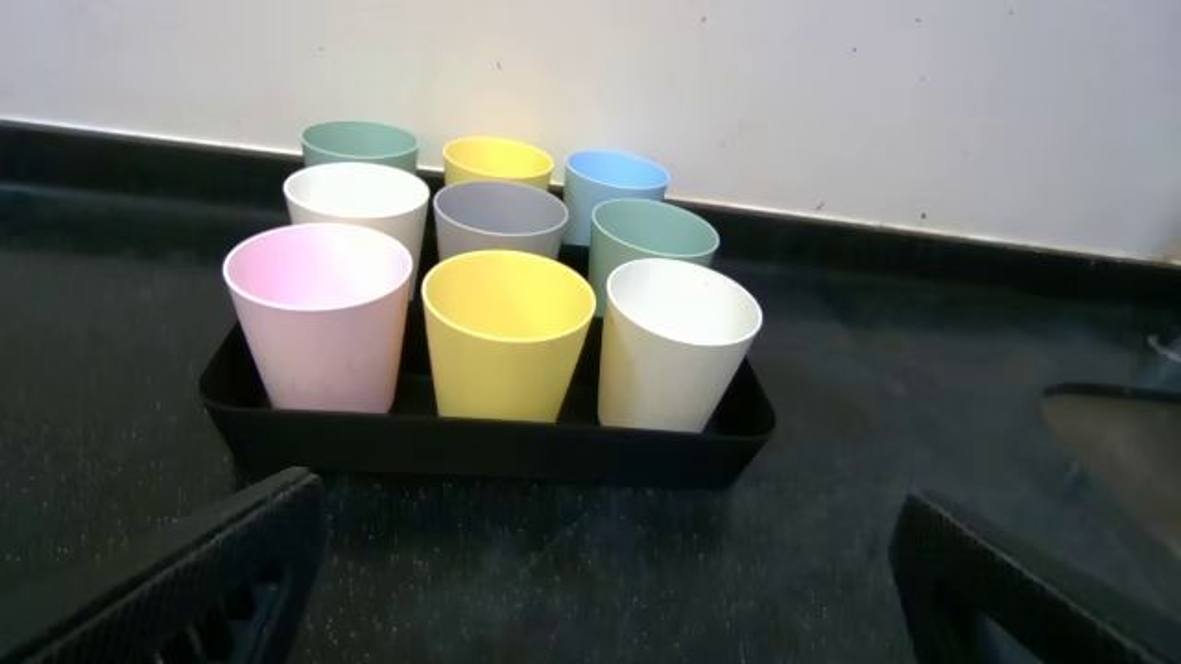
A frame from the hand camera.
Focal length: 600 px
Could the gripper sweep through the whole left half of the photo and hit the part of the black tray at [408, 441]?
Yes.
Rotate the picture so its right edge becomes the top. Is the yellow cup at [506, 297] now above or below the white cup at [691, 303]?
Below.
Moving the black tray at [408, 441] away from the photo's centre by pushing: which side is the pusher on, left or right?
Right.
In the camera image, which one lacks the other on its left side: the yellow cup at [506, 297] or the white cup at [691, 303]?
The yellow cup.
